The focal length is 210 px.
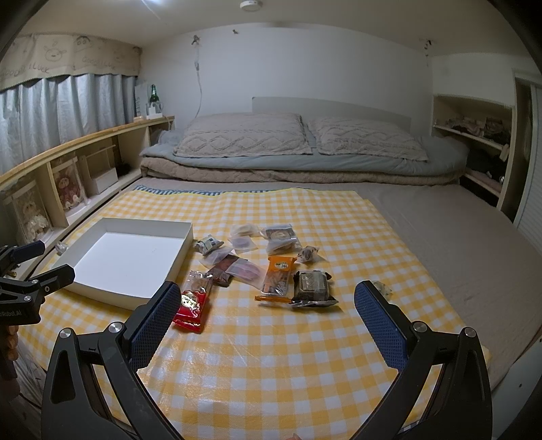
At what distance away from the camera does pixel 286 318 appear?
32.2 cm

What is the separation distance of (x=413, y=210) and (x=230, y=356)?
789mm

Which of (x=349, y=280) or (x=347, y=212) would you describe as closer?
(x=349, y=280)

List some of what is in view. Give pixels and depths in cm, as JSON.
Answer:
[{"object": "checked cloth", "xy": [271, 355], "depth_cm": 26.0}]

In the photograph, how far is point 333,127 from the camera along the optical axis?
102.9cm

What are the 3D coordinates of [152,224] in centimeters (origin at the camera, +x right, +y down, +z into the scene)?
(-31.4, 0.3, 51.5)

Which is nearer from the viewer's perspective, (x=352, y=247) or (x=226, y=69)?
(x=352, y=247)

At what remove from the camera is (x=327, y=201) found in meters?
0.70

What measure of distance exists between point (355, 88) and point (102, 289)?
1583mm

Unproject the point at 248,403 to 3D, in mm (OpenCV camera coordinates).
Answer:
(-23, 226, 190)

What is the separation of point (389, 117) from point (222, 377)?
5.418 feet

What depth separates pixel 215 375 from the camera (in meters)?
0.23

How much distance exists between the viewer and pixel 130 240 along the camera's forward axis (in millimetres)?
492

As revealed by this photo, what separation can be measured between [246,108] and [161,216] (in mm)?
937

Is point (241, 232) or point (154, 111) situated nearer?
point (241, 232)

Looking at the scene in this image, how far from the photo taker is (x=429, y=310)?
0.29 meters

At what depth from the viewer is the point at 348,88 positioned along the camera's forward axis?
110.3 cm

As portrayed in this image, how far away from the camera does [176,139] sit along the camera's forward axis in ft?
3.43
